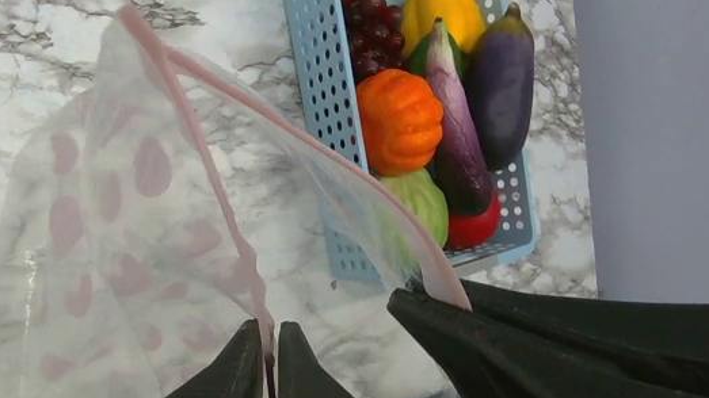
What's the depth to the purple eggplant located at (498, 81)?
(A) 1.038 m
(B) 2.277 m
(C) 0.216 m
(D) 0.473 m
(D)
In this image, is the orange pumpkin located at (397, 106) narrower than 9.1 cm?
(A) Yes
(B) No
(A)
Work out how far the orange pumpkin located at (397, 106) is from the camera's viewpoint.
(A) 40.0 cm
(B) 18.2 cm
(A)
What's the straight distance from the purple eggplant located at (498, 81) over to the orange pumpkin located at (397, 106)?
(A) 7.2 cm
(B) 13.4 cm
(B)
